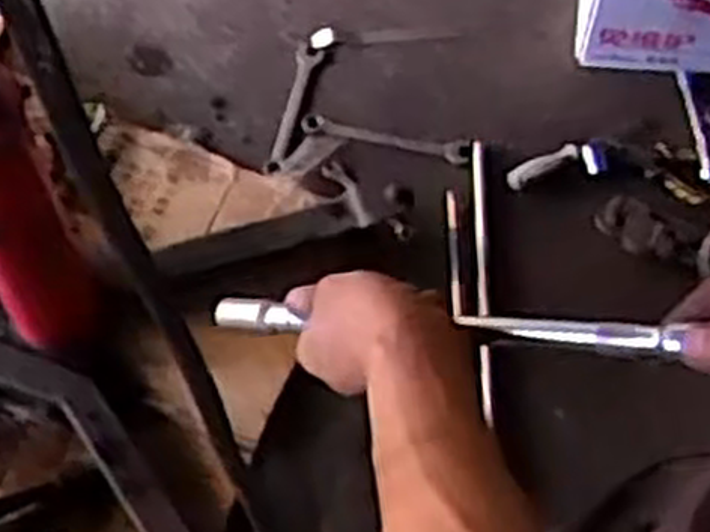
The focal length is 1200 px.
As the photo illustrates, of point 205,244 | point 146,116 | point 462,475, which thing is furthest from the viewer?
point 146,116

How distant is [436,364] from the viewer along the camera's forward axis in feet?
1.89

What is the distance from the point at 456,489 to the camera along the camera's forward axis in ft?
1.64

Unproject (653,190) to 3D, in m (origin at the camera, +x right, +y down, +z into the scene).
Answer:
(0.411, -0.105, 1.690)

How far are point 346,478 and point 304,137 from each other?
52.6cm

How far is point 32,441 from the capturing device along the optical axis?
5.017ft

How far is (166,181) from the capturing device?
174.7 cm

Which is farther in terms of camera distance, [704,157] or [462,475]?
[704,157]

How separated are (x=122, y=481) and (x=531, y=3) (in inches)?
37.12

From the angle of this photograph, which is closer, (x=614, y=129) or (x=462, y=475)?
(x=462, y=475)

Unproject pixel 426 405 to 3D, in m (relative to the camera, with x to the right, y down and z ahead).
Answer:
(0.032, 0.062, 0.545)

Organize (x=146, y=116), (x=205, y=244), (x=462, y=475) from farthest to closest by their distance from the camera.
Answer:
(x=146, y=116) > (x=205, y=244) > (x=462, y=475)

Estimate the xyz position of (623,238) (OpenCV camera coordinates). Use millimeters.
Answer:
(360, -38, 1647)

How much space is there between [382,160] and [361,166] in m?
0.03

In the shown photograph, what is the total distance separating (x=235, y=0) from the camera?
6.178 ft

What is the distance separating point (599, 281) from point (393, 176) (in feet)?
1.01

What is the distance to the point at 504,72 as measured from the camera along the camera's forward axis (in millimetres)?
1804

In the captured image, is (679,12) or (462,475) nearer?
(462,475)

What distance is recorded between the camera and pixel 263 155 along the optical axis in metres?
1.77

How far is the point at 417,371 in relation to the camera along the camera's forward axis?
1.849ft

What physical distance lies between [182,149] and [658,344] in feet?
4.23

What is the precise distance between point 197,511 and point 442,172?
1.885 ft

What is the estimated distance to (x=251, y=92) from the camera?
180.6 centimetres
